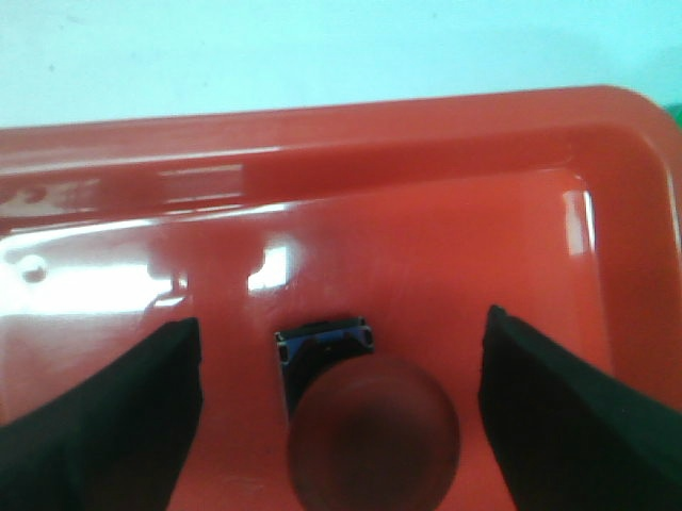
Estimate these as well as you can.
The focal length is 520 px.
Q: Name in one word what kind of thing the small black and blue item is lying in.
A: Tray
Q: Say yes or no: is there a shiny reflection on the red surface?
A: Yes, there is.
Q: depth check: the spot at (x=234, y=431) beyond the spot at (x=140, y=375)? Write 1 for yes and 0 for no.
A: 1
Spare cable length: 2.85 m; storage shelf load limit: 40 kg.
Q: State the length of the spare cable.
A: The spare cable is 2.85 m long.
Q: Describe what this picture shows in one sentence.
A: A close-up looks down into a shiny red tray on a pale blue-green surface, with two dark gripper fingers at the lower edges and a blurry round reddish-brown object in front of a small black and blue item.
